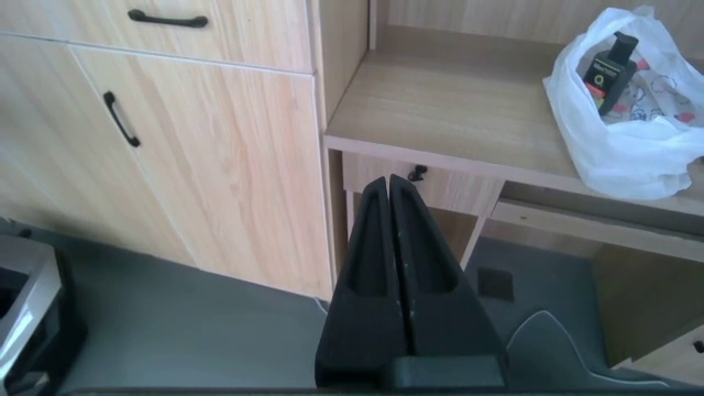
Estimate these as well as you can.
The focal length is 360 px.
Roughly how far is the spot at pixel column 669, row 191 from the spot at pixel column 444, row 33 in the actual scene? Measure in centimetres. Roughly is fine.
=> 48 cm
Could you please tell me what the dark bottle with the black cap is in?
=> A white plastic bag
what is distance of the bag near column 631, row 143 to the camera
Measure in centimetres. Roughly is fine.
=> 42 cm
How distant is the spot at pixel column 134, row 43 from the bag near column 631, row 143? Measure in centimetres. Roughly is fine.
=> 65 cm
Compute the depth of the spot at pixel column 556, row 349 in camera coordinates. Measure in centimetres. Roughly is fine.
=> 91 cm
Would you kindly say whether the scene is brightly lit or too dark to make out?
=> Fairly bright and clearly visible
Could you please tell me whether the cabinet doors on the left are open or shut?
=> The cabinet doors on the left are shut.
